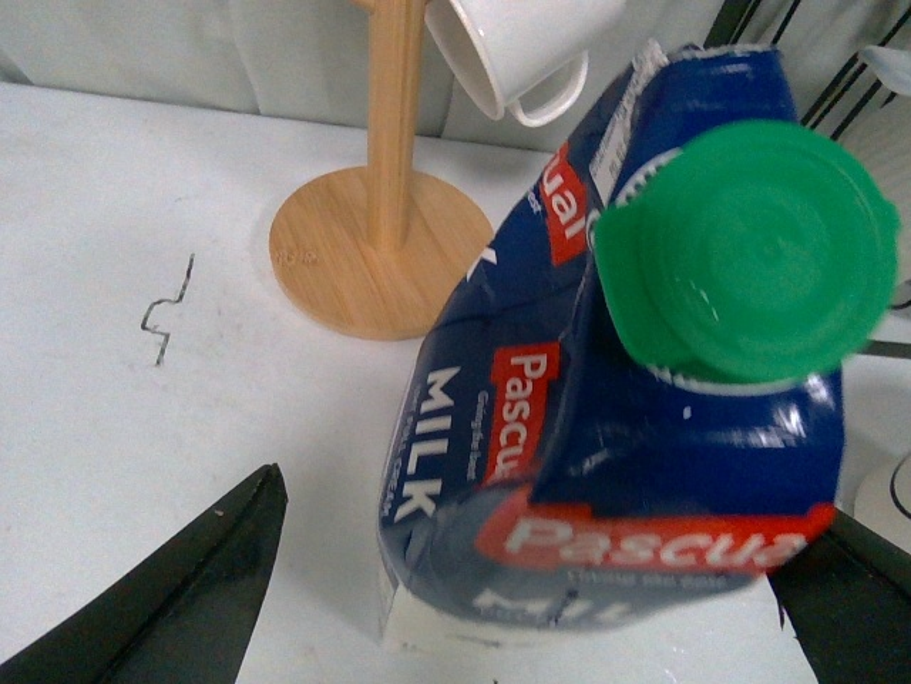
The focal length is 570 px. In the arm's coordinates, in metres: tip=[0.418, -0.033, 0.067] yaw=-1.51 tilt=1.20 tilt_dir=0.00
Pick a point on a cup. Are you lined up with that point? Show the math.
Cup: pixel (501, 46)
Going straight down, the gripper lands at: (505, 470)
Gap right in the picture ≈ 0.008 m
Gap up in the picture ≈ 0.175 m
Picture right, in the arm's axes = (cos(yaw), sin(yaw)) = (cos(-1.51), sin(-1.51)) = (0.061, -0.998)
Picture up, in the arm's axes = (-sin(yaw), cos(yaw)) = (0.998, 0.061)
Move = gap right * picture right + gap up * picture up = 0.008 * (0.061, -0.998) + 0.175 * (0.998, 0.061) = (0.175, 0.003) m
Goal = tip + move = (0.418, -0.033) + (0.175, 0.003) = (0.593, -0.030) m
Length of the move = sqrt(0.175^2 + 0.003^2) = 0.175 m
Lined up (within 0.02 m)? 0.175 >= 0.02, so no
